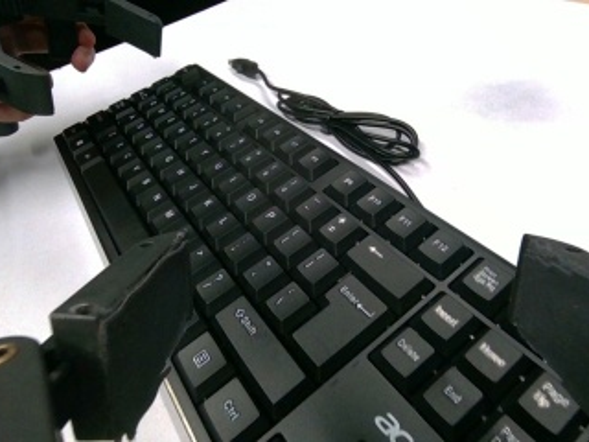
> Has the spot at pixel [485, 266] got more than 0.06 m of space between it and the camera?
Yes.
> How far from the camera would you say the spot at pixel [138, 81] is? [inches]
15.2 in.
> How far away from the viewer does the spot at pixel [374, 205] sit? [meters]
0.180 m.
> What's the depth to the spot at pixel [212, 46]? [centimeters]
41.4 cm.
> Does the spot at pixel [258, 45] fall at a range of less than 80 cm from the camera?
Yes.
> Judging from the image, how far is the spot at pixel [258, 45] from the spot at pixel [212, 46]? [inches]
2.1 in.
